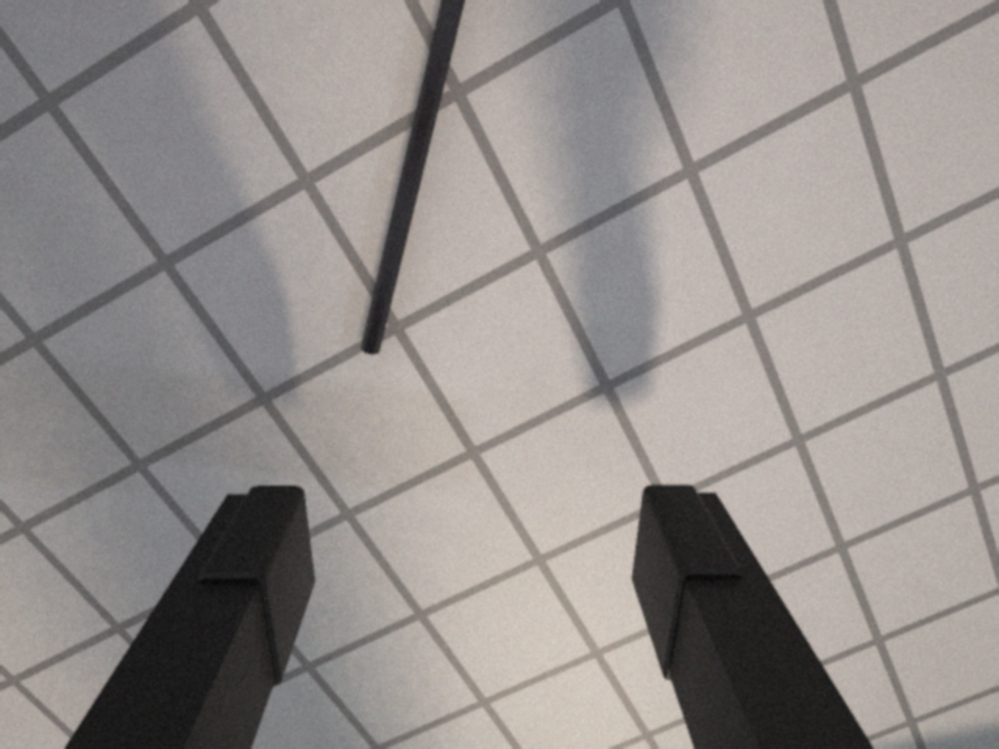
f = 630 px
What is the depth gap between the gripper fingertips and the hex key seen at 412,170, along the approach direction only in centimetres?
Answer:
2.3 cm.
Q: lateral offset of the hex key seen at 412,170 from the end effector's fingertips. [centimetres]
Answer:
Left: 0.9 cm.
What three-part shift, in the hand's frame, reaches the spot at pixel 868,698 in centimetres?
Answer:
Right: 9.4 cm, down: 6.6 cm and forward: 2.0 cm.
